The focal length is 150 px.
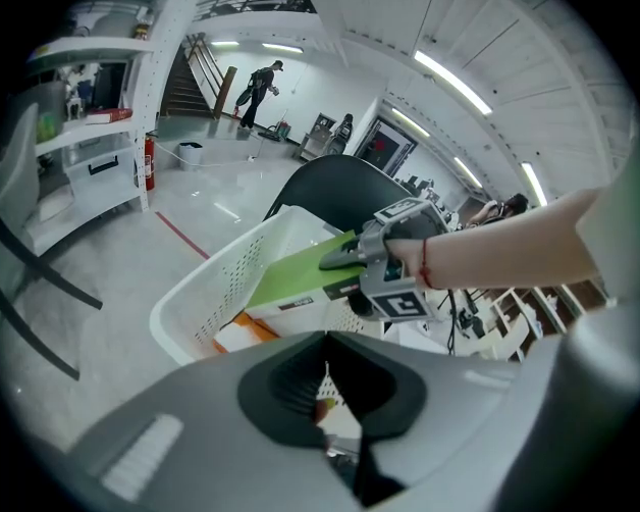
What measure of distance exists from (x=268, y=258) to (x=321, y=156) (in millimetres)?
283

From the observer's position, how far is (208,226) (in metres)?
0.935

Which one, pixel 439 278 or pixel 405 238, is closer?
pixel 439 278

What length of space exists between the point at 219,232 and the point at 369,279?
1.116 m

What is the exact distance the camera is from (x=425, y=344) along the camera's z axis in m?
0.509

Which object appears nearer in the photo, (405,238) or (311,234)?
(405,238)

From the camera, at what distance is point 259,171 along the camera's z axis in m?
1.953

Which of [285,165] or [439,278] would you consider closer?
[439,278]

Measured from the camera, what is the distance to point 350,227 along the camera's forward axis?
368mm

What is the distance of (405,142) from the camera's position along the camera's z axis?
435.6cm

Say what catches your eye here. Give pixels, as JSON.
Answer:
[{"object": "dark staircase", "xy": [180, 86]}]

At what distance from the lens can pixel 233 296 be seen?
278mm

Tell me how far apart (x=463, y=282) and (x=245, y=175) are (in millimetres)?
2152

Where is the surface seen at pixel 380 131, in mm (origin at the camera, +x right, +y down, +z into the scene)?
(2173, -4539, 4432)

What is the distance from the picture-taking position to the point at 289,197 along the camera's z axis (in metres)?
0.350

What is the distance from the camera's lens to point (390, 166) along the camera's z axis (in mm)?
5029

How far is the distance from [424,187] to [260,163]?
329.8 centimetres

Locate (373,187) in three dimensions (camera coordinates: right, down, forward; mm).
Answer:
(129, -167, 342)
